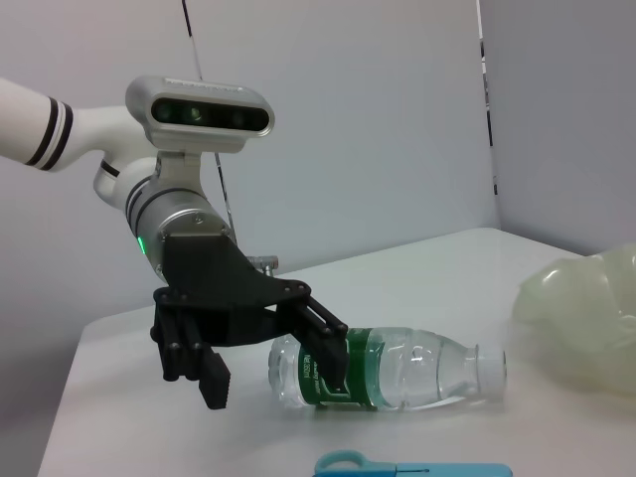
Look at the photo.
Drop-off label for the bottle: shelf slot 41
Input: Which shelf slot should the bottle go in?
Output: The bottle should go in shelf slot 41.
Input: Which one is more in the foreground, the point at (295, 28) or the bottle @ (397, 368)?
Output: the bottle @ (397, 368)
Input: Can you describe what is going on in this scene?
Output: A white robot arm with a camera and a black gripper reaches over a white table. A clear plastic bottle with a green label lies on its side near the gripper. A blue item with a loop at one end is at the bottom edge, and a pale translucent plastic bag or similar is on the right.
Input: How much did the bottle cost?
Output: Can't tell from the photo.
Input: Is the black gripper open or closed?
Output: It is open.
